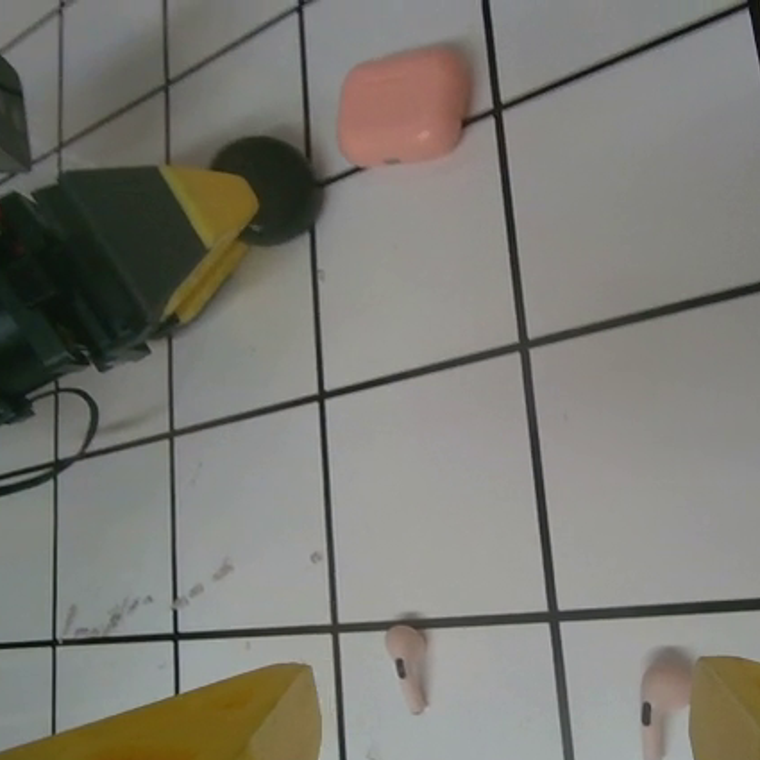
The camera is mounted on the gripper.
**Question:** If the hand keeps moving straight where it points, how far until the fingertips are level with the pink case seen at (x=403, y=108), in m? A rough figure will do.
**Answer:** ~0.24 m

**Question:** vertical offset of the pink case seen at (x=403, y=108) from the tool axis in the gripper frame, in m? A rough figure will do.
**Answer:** Up: 0.06 m

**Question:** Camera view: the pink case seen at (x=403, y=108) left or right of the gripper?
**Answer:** Left

